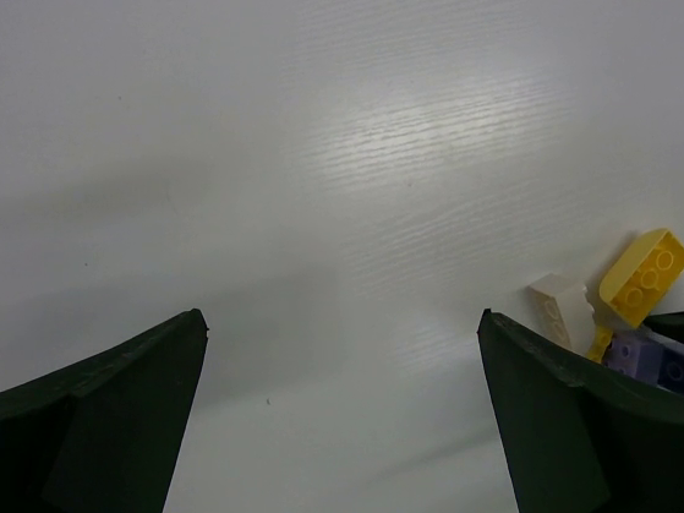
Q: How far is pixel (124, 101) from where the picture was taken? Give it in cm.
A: 26.2 centimeters
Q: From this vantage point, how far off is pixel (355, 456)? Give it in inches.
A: 12.5 inches
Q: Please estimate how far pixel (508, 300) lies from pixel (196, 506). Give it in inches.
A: 9.5 inches
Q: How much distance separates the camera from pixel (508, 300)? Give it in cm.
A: 31.7 centimeters
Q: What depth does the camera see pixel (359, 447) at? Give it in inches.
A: 12.5 inches
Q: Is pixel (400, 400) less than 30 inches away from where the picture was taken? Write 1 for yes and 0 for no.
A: 1
